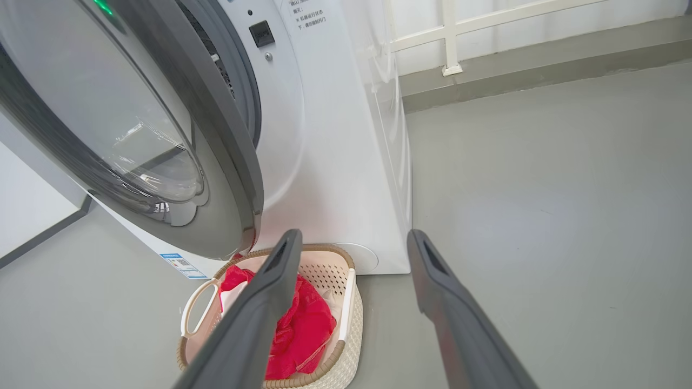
The white washing machine at pixel (335, 161) is how far from the camera, in centimeters? -> 35.0
Give the depth of the spot at pixel (470, 44) relative to the camera. (Unit: centimeters) -> 102.0
How far away from the viewer does the spot at pixel (570, 247) sit, in centimeters? -> 45.4
